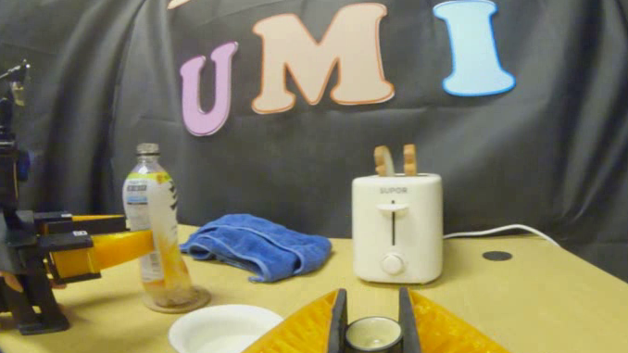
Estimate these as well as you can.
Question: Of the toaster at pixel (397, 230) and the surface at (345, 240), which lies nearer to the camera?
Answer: the toaster at pixel (397, 230)

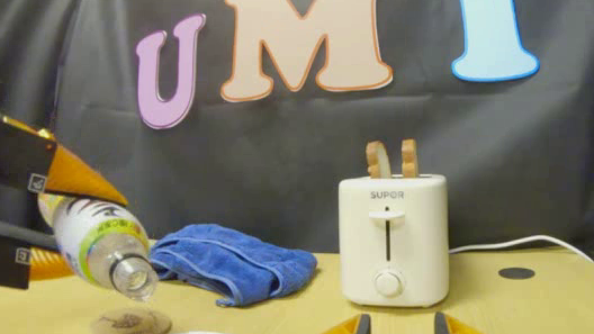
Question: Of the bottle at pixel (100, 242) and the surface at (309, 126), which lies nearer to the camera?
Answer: the bottle at pixel (100, 242)

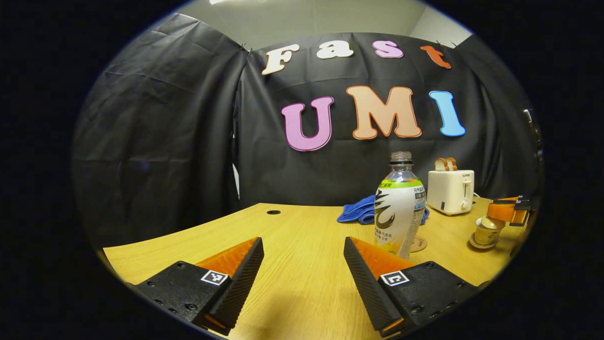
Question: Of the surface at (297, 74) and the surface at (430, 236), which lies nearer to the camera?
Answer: the surface at (430, 236)

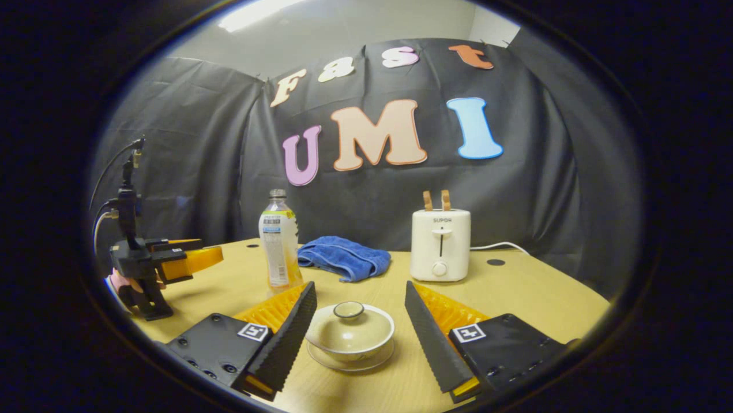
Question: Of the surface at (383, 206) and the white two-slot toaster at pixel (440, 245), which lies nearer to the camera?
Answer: the white two-slot toaster at pixel (440, 245)

